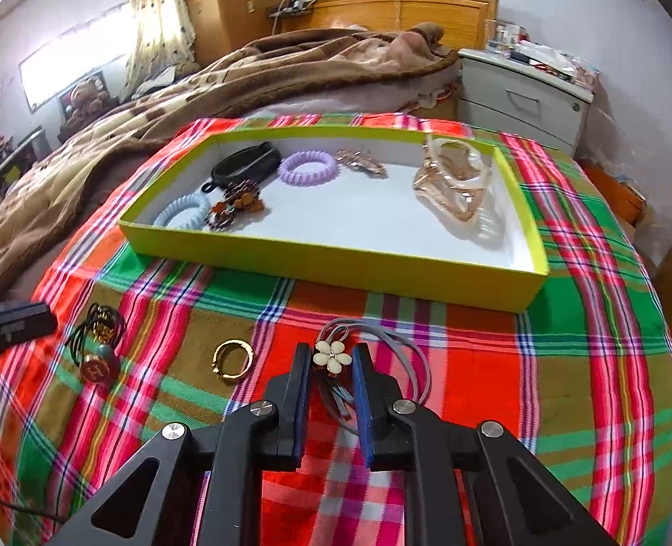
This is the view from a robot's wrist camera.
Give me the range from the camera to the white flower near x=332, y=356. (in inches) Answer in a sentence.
The white flower near x=332, y=356 is at a depth of 4.7in.

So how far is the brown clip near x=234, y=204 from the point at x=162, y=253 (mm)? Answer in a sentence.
As the crow flies, the brown clip near x=234, y=204 to the point at x=162, y=253 is 63mm.

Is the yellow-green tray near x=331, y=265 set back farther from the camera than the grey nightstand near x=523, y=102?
no

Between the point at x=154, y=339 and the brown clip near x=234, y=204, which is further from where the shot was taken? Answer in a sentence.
Measured from the camera, the farther of the brown clip near x=234, y=204 and the point at x=154, y=339 is the brown clip near x=234, y=204.

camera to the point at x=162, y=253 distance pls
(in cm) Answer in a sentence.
The point at x=162, y=253 sits 17.8cm from the camera.

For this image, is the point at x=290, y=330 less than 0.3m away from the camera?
yes

